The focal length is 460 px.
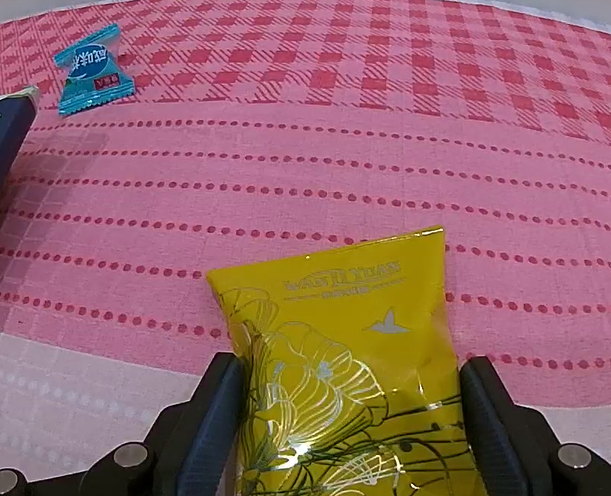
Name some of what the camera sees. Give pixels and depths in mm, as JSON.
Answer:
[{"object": "yellow foil packet", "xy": [343, 414], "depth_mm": 98}]

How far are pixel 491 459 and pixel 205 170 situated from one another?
148 mm

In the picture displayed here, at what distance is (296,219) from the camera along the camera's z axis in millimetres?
164

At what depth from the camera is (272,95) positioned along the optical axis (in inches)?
8.47

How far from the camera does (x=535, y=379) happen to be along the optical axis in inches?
4.74

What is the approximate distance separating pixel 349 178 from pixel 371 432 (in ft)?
0.345

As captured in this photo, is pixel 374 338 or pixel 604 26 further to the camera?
pixel 604 26

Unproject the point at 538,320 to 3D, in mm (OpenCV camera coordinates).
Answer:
(74, 23, 133)

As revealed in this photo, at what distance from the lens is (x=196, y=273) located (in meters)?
0.152

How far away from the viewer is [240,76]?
0.229 m

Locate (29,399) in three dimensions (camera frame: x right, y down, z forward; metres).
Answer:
(-0.090, 0.048, 0.124)

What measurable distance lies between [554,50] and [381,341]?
252 mm

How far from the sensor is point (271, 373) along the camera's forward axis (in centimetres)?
10.7

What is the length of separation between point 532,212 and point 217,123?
0.141 m

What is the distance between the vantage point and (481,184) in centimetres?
17.2

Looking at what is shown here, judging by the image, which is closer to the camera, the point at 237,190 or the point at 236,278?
the point at 236,278

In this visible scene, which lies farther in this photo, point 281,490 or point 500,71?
point 500,71

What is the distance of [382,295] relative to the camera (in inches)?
4.69
